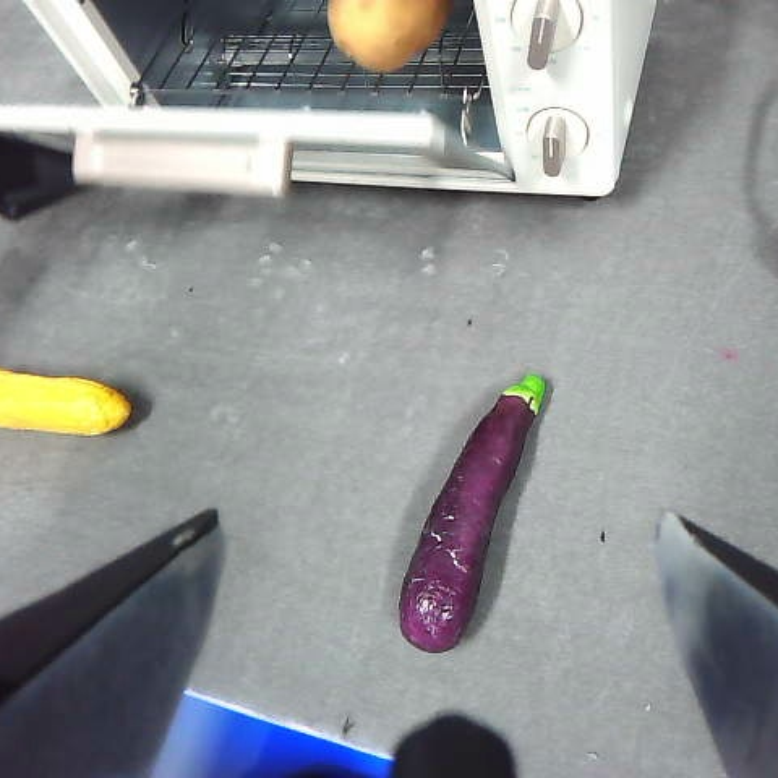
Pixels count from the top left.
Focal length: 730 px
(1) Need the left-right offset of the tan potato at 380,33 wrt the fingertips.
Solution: Approximately 3.1 cm to the left.
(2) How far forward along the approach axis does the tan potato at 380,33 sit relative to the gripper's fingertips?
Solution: About 31.1 cm.
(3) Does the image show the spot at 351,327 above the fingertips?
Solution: Yes.
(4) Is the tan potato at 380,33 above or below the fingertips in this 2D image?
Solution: The tan potato at 380,33 appears above the fingertips in the 2D image.
